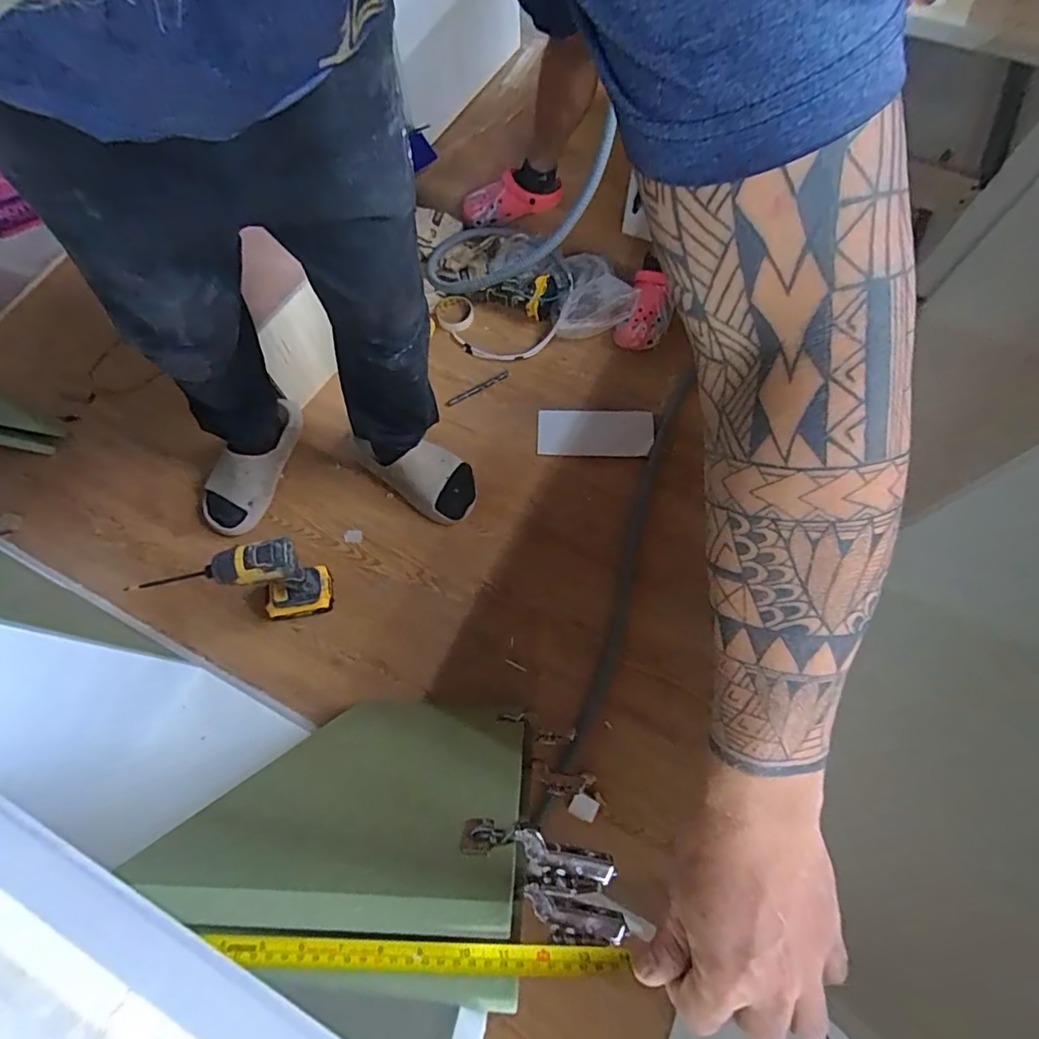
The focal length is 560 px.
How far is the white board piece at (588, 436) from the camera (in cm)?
116.8
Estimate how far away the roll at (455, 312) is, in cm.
127.3
